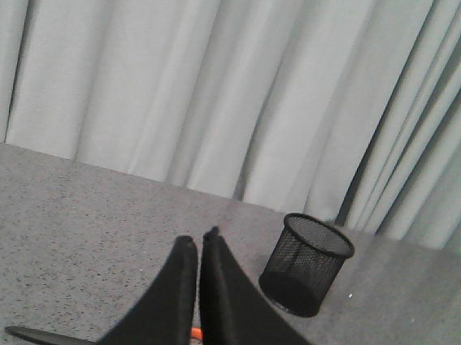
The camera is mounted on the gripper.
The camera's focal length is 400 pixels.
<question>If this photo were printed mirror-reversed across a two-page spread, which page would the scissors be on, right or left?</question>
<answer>Right.</answer>
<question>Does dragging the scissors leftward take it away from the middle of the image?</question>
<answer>Yes.</answer>
